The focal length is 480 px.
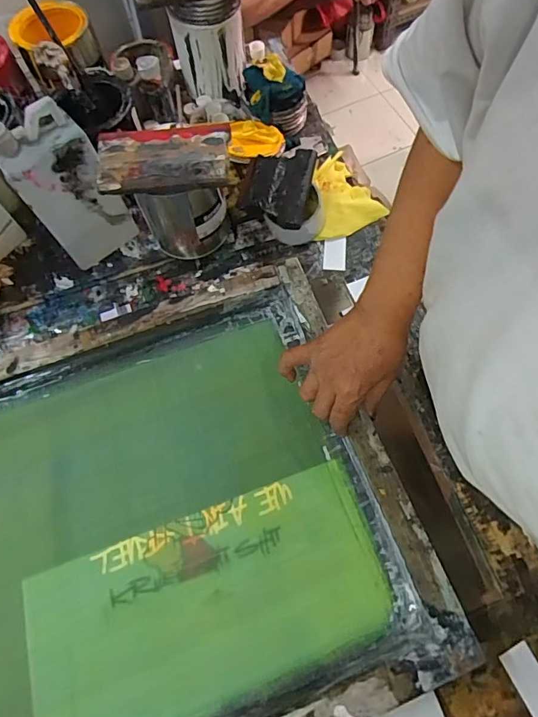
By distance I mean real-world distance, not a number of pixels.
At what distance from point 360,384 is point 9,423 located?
0.43 m

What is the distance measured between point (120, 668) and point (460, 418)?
0.42 m

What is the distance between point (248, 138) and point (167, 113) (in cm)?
14.9

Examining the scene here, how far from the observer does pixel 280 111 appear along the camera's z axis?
69.3 cm

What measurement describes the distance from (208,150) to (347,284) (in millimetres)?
257

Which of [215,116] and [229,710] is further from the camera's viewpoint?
[215,116]

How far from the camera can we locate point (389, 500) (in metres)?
0.51

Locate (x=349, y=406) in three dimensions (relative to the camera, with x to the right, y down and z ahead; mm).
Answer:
(81, 45, 485)

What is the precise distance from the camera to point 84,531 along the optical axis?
1.859ft

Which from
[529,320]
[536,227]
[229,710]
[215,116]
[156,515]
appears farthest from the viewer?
[215,116]

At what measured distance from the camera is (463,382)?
1.108 feet

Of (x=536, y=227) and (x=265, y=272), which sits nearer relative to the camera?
(x=536, y=227)

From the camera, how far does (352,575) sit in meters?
0.53

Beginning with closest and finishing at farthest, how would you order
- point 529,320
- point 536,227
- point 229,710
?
point 536,227, point 529,320, point 229,710

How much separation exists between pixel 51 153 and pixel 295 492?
0.45 m

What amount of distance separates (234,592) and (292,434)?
0.558 ft

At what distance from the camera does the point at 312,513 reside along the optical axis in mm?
552

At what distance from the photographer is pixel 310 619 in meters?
0.52

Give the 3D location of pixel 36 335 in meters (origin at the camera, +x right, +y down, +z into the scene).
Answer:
(-0.306, -0.035, 0.644)

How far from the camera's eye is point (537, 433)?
275mm

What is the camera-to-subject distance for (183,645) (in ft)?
1.71

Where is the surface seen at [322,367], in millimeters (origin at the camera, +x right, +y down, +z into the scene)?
(55, 6, 498)

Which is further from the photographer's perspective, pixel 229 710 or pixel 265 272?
pixel 265 272
